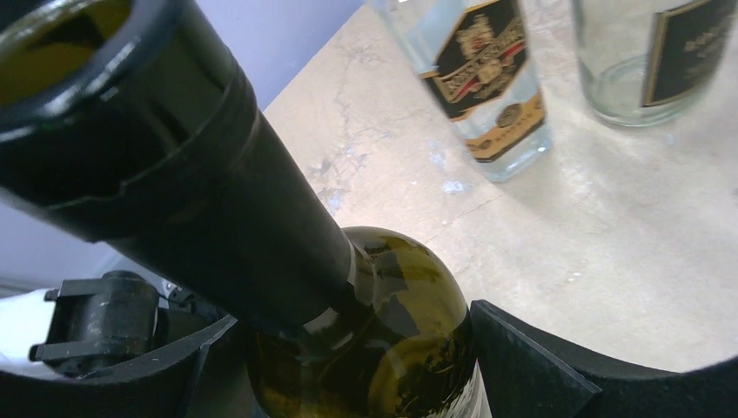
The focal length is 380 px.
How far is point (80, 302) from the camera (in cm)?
31.3
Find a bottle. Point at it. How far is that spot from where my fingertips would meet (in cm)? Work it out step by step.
Where the fingertips would meet: at (369, 307), depth ~ 14.6 cm
Bottle: at (459, 38), depth ~ 19.2 cm
Ahead = object depth - fingertip depth = 19.2 - 14.6 = 4.6 cm
Right of the fingertips ~ 4.5 cm
Down from the fingertips ~ -12.5 cm
Straight-line distance = sqrt(ahead**2 + right**2 + down**2) = sqrt(4.6**2 + 4.5**2 + (-12.5)**2) = 14.1 cm
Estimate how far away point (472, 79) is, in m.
0.216
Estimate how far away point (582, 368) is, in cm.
7.2
